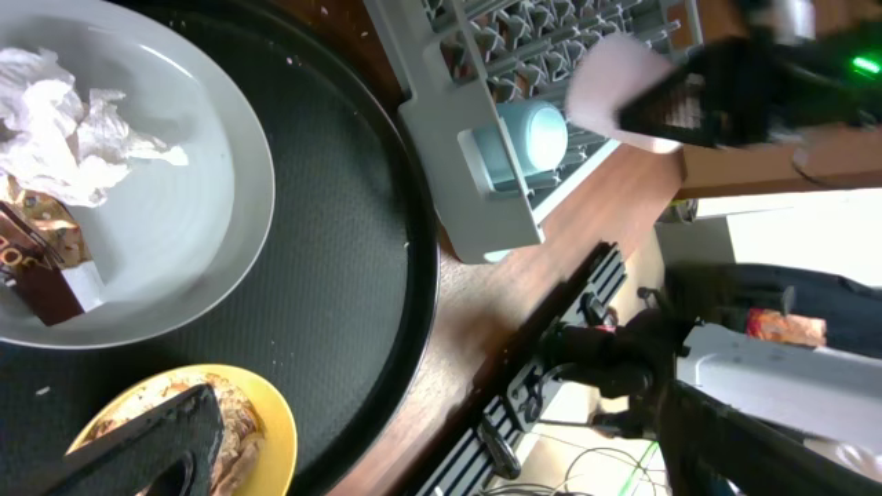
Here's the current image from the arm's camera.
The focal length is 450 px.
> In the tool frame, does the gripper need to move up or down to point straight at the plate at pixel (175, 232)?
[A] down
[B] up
A
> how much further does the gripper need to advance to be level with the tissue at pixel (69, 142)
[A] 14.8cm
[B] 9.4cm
A
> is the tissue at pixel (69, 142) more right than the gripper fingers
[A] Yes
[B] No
B
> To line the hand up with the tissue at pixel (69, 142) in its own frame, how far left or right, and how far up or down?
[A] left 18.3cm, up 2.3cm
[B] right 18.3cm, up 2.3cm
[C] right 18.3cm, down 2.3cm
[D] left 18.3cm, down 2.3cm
A
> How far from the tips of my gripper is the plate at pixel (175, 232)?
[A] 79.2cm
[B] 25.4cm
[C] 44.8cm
B
